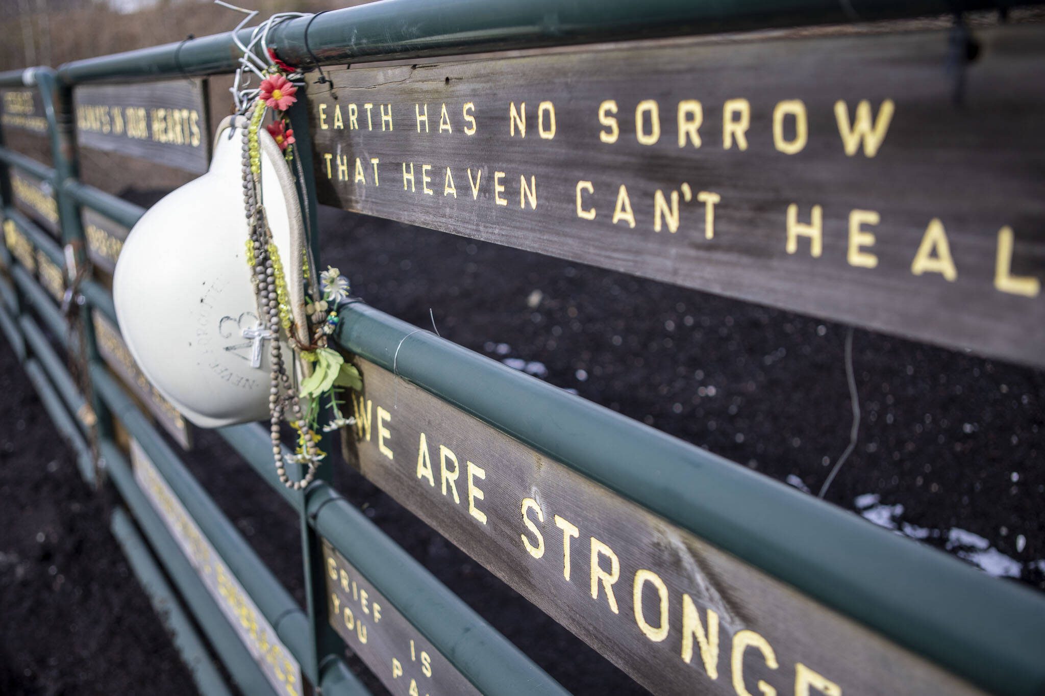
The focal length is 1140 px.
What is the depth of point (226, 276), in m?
1.019
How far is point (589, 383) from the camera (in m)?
2.571
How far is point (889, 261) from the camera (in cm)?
65.2
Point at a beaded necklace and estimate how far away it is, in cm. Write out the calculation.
Pixel: (274, 310)
Opposite edges: (249, 109), (302, 488)
Size in pixels = √((302 − 249)² + (488 − 109)²) = 383 px
True size ≈ 34.2 cm
Distance from the camera = focal length × true size ÷ size in pixels = 1140 × 34.2 ÷ 383 = 101.8 cm
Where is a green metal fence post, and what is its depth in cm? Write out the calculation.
Pixel: (72, 228)
Opposite edges: (50, 68), (100, 481)
Size in pixels = √((100 − 50)² + (481 − 68)²) = 416 px
True size ≈ 67.5 cm
Distance from the camera = focal length × true size ÷ size in pixels = 1140 × 67.5 ÷ 416 = 185.0 cm
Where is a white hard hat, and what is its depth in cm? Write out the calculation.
Pixel: (209, 286)
Opposite edges: (190, 419), (236, 117)
Size in pixels = √((236 − 190)² + (419 − 117)²) = 305 px
True size ≈ 27.6 cm
Distance from the camera = focal length × true size ÷ size in pixels = 1140 × 27.6 ÷ 305 = 103.2 cm
